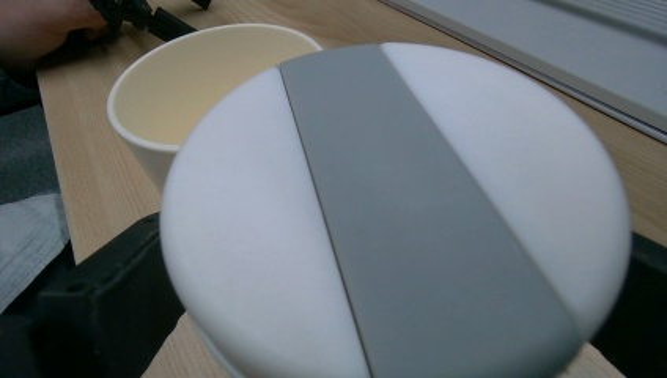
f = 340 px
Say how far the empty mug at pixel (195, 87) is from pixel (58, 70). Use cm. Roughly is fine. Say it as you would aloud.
Twenty-seven centimetres.
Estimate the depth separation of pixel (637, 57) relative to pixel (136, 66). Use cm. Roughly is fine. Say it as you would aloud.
Ten centimetres.
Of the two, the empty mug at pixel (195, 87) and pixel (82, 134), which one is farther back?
Pixel (82, 134).
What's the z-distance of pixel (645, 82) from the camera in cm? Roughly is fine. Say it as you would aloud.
Twenty-two centimetres.
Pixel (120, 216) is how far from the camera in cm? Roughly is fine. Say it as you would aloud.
Twenty-one centimetres.
